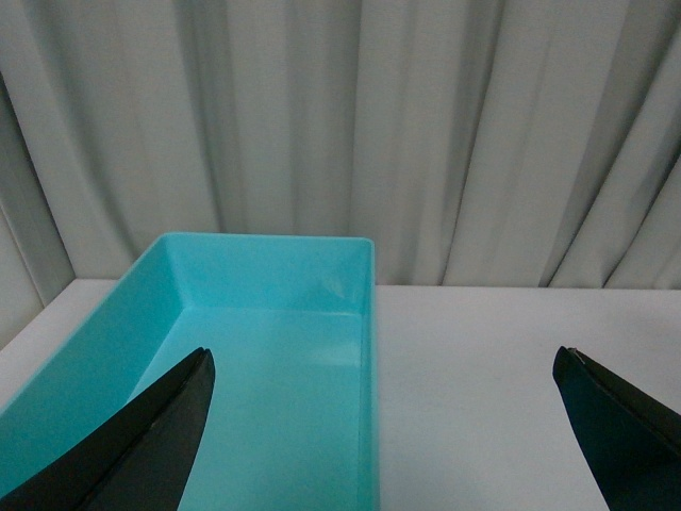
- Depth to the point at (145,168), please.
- 47.9 cm
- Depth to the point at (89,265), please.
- 56.3 cm
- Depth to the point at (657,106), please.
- 42.1 cm
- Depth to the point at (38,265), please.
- 51.6 cm
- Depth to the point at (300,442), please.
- 36.3 cm
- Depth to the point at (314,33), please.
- 40.1 cm
